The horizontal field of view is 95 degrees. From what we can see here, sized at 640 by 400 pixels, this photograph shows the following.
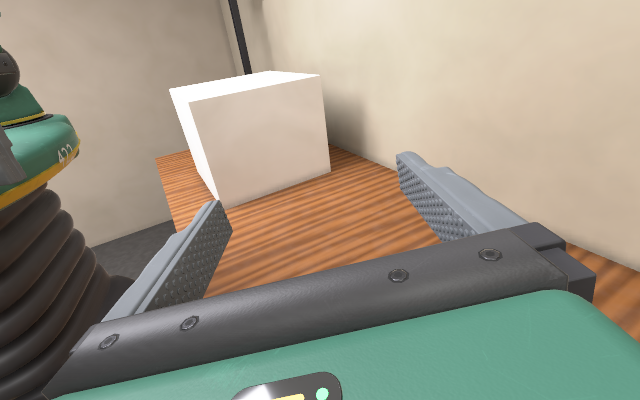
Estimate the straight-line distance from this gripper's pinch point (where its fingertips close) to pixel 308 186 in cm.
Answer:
108.7

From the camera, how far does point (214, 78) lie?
2.69m

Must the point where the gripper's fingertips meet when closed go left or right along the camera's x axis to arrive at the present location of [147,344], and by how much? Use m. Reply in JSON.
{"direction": "left", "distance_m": 0.034}

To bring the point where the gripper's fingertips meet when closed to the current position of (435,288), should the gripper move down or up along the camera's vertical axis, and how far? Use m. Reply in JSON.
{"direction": "down", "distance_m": 0.022}

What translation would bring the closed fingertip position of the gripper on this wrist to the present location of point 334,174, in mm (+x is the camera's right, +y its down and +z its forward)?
(72, -112, 1159)

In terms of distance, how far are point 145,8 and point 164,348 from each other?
2.97 m

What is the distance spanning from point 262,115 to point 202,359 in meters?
1.12

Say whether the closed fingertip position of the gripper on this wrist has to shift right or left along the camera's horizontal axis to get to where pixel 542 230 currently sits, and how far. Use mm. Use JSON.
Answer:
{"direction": "right", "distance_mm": 68}

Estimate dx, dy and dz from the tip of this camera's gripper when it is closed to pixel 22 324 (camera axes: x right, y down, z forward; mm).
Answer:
(-454, 196, 272)

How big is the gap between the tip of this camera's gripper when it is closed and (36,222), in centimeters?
59.4

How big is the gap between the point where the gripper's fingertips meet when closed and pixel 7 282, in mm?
546

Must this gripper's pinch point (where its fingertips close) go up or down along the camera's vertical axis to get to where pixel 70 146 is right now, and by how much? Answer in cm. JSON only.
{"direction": "up", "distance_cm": 9.0}

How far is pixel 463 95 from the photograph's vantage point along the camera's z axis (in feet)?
2.98

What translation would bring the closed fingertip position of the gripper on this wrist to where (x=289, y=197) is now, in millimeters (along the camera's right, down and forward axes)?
(-118, -7, 1018)

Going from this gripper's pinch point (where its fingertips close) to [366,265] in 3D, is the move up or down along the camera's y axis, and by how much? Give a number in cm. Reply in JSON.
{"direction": "down", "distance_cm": 2.0}

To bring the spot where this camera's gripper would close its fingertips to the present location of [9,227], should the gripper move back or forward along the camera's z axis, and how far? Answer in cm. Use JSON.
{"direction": "forward", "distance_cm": 28.9}

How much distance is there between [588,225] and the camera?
0.74 m

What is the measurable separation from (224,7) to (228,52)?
13.61 inches

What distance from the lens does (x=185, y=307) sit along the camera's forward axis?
76mm

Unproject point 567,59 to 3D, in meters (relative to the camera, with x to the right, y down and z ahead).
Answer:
(0.556, -0.315, 0.665)
